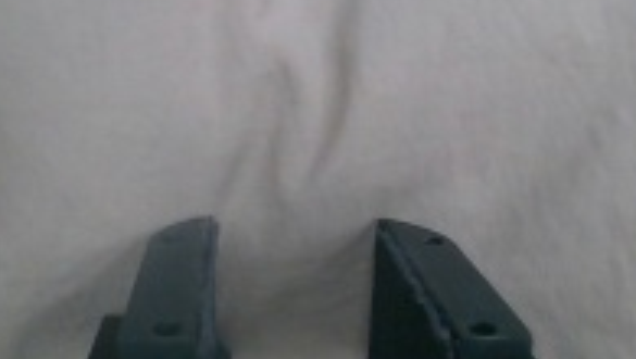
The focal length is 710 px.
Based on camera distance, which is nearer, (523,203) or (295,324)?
(295,324)

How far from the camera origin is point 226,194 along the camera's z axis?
107mm

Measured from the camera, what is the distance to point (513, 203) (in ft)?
0.413

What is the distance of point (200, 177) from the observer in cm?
10.7

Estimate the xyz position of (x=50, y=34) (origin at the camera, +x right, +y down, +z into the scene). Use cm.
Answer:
(-4.2, -2.3, 10.9)

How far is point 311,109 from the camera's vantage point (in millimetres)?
121

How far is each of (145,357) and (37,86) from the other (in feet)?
0.169

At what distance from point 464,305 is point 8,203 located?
61 millimetres

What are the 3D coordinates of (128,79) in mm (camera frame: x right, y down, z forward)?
(-30, -16, 110)

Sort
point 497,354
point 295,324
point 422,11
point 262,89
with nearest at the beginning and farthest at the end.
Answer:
point 497,354 → point 295,324 → point 262,89 → point 422,11

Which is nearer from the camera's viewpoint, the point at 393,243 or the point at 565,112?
the point at 393,243

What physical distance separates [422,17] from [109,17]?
59 mm

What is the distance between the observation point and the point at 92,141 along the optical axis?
10.2cm

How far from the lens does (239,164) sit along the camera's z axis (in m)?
0.110

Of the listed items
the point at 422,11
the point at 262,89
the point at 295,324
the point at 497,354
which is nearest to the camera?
the point at 497,354

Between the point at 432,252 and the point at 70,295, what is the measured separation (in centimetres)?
4.9

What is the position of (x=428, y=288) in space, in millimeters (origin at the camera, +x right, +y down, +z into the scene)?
(13, 13, 86)

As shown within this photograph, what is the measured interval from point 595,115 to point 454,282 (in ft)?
0.218

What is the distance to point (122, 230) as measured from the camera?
9.6 centimetres

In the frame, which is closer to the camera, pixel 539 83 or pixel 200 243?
pixel 200 243

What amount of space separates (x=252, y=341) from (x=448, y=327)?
0.030m

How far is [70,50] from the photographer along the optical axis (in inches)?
4.29

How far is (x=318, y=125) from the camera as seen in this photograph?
0.393 feet
